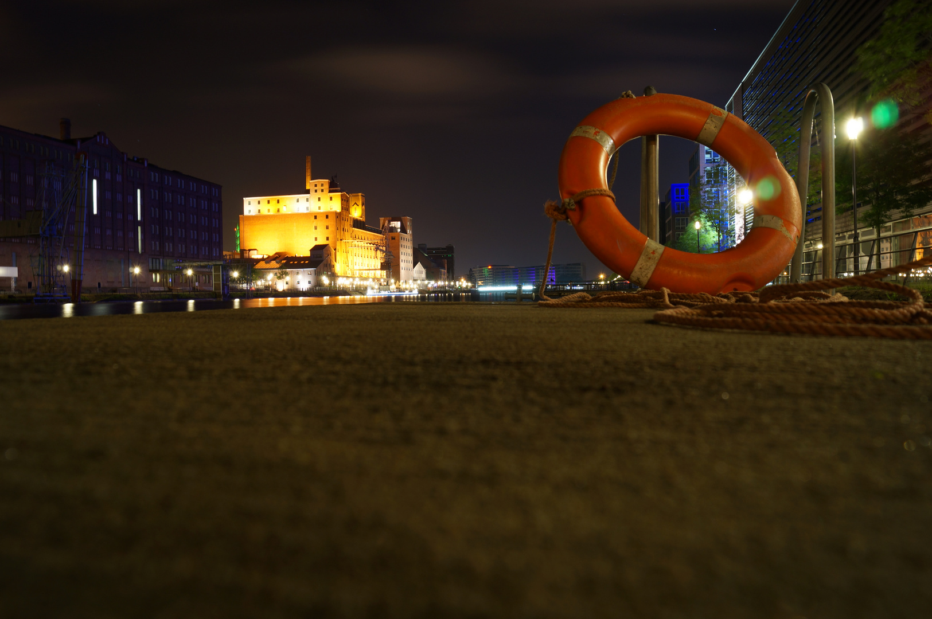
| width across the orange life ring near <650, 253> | 0.80 m |
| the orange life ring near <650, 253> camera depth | 1.86 m |
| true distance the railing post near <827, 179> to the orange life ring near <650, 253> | 0.79 m |
